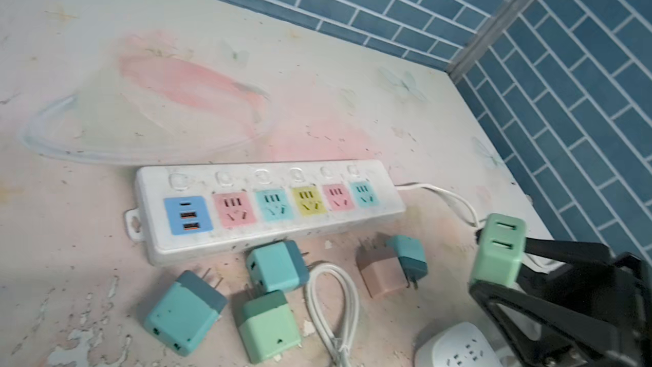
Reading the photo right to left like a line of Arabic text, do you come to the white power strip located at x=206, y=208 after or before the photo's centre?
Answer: After.
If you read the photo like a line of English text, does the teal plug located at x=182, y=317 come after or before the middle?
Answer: Before.
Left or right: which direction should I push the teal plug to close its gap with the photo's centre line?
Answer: Right.
